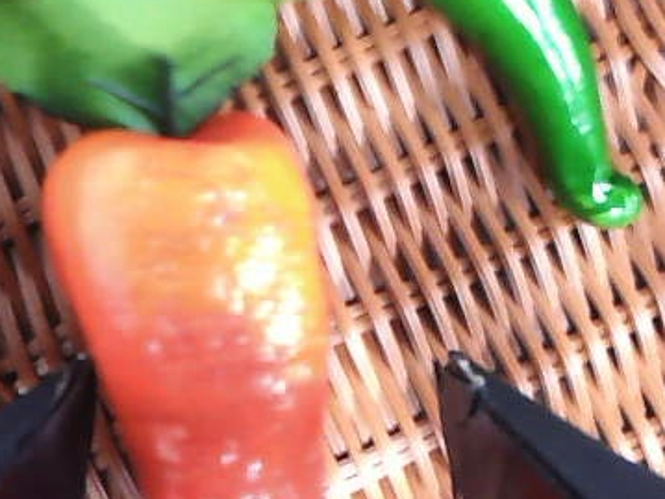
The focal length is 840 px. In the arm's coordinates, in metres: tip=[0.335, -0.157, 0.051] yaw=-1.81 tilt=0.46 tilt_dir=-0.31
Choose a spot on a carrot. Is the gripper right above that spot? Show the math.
Carrot: at (200, 358)
Spot straight below the gripper: (270, 393)
Error right in the image: about -0.010 m
Error up in the image: about 0.009 m
Image right, in the arm's axes = (cos(yaw), sin(yaw)) = (cos(-1.81), sin(-1.81)) = (-0.237, -0.972)
Image up, in the arm's axes = (-sin(yaw), cos(yaw)) = (0.972, -0.237)
Move = error right * image right + error up * image up = -0.010 * (-0.237, -0.972) + 0.009 * (0.972, -0.237) = (0.011, 0.008) m
Target = tip + move = (0.335, -0.157) + (0.011, 0.008) = (0.346, -0.149) m
Distance to move = sqrt(0.011^2 + 0.008^2) = 0.014 m
Lined up (within 0.02 m)? 0.014 < 0.02, so yes
